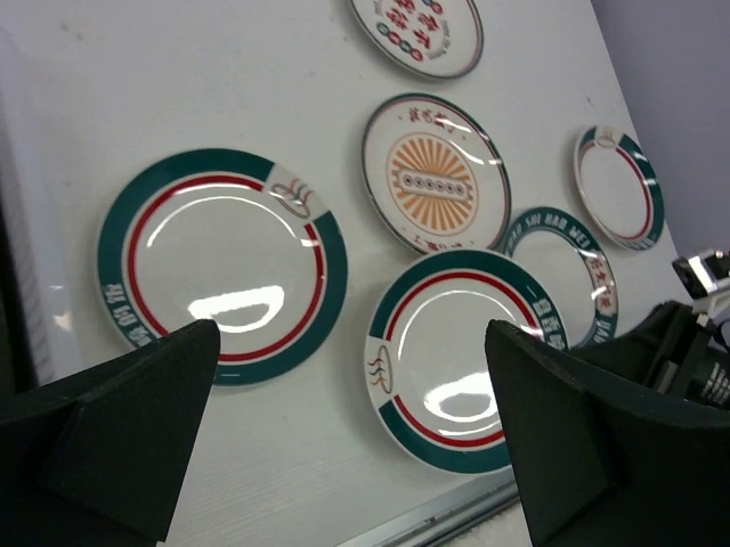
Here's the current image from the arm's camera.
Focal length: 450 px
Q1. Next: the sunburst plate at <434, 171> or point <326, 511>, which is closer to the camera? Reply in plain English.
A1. In the comparison between the sunburst plate at <434, 171> and point <326, 511>, the closer to the camera is point <326, 511>.

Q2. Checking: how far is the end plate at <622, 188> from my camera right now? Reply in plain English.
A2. The photo places the end plate at <622, 188> at a depth of 65.9 cm.

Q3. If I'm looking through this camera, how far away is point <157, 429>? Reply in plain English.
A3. Looking through the camera, point <157, 429> is about 10.7 cm away.

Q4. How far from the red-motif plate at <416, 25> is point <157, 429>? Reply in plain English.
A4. Measured point to point, point <157, 429> and the red-motif plate at <416, 25> are 55.9 cm apart.

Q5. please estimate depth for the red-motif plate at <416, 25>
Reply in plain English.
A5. The camera sees the red-motif plate at <416, 25> at a depth of 53.4 cm.

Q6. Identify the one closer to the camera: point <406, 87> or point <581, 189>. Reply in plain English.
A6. Comparing point <406, 87> with point <581, 189>, the nearer to the camera is point <406, 87>.

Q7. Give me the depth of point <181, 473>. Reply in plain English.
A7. The range from the camera to point <181, 473> is 12.2 cm.

